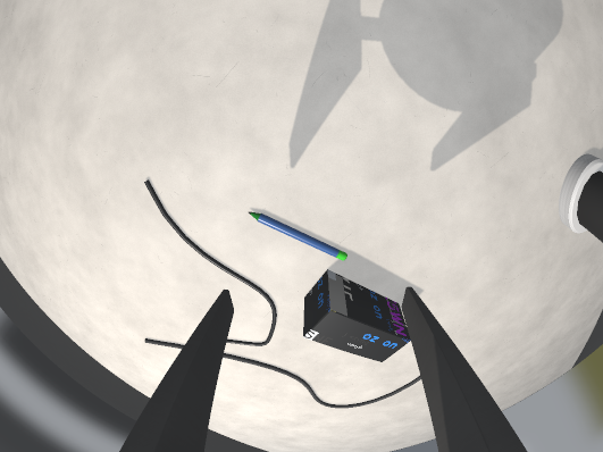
Work out how far the pen seen at x=299, y=235 is from the camera's viewpoint. Give it in centimetres. approx. 19.9 centimeters
The box seen at x=353, y=318 — depth (centimetres)? approx. 18.3 centimeters
Is point x=370, y=22 nearer to the camera than point x=264, y=418, or the other way round? point x=370, y=22
how far away is point x=310, y=13 from the camera in this shot
Give it in centimetres. approx. 12.8 centimeters
How much more distant from the viewpoint is point x=258, y=398 than point x=436, y=17 (centimetres)? approx. 23.9 centimeters
